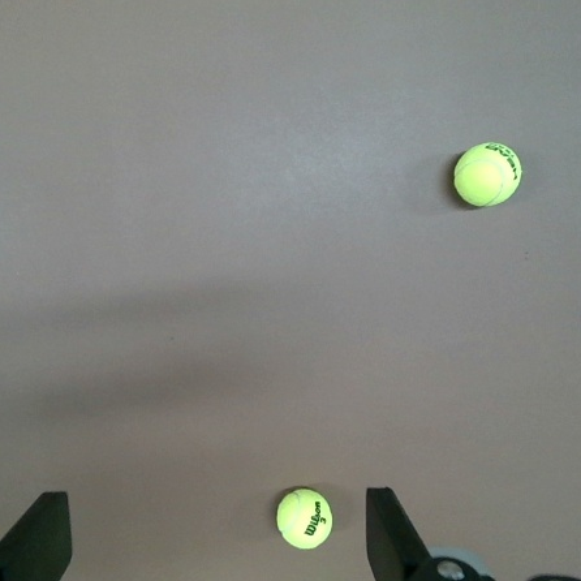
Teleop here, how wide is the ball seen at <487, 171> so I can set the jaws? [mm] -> 66 millimeters
